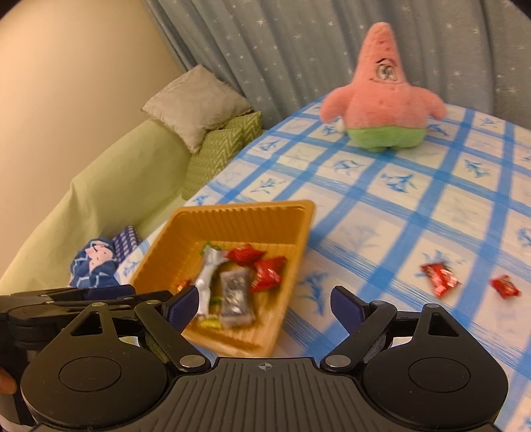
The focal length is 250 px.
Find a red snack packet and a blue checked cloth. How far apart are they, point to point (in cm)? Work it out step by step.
Red snack packet: at (268, 278), depth ≈ 31.0 cm
Blue checked cloth: at (452, 198), depth ≈ 30.1 cm
Offset in the image plane ≈ 30.4 cm
Depth offset = 31.0 - 30.1 = 0.9 cm
Total distance = √(offset in the image plane² + depth offset²) = √(30.4² + 0.9²) = 30.4 cm
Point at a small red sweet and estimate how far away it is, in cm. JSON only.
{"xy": [443, 279], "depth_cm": 23.0}
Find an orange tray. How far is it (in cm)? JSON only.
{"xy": [277, 228], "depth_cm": 36.7}
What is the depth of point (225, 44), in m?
0.96
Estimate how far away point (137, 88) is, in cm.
121.5
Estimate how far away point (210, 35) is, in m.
1.00
